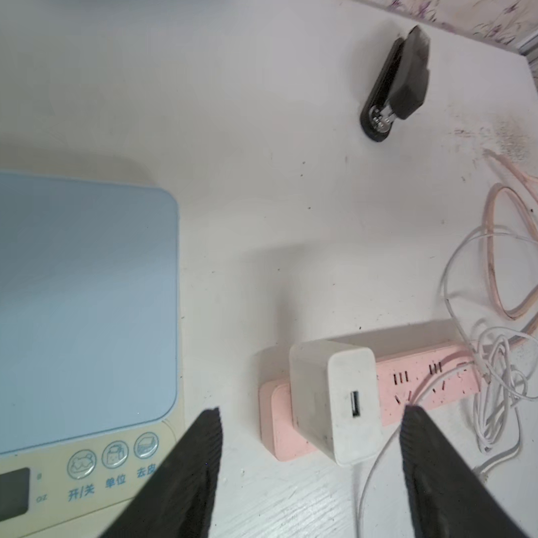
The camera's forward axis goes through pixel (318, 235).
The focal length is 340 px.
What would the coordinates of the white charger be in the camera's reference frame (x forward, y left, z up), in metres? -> (0.180, -0.011, -0.081)
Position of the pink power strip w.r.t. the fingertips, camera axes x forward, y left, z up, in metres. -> (0.184, -0.075, -0.056)
